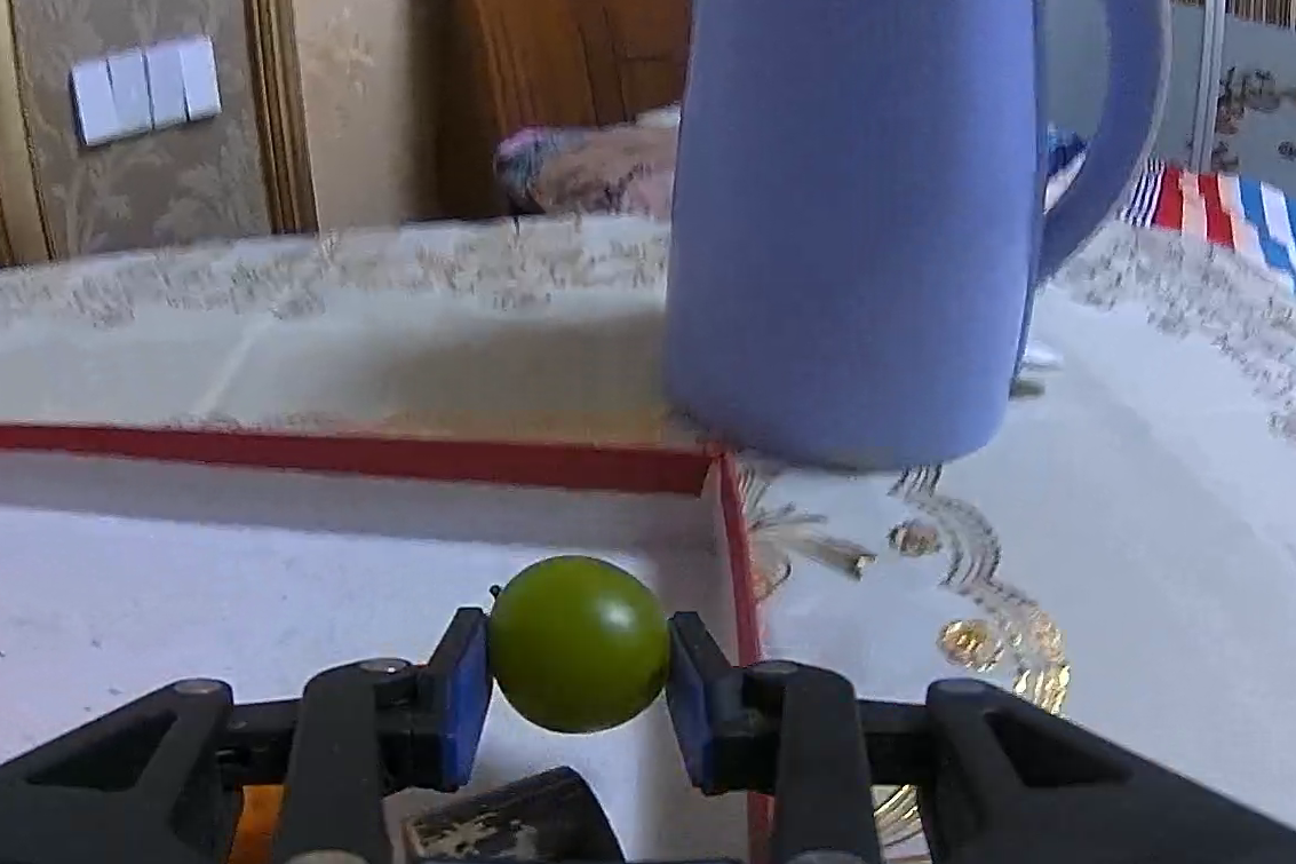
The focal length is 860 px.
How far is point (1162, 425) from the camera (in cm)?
30.6
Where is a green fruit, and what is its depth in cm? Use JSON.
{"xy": [578, 643], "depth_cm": 12.5}
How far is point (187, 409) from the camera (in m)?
0.344
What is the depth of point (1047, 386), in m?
0.339
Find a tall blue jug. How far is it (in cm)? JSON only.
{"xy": [864, 235], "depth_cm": 26.4}
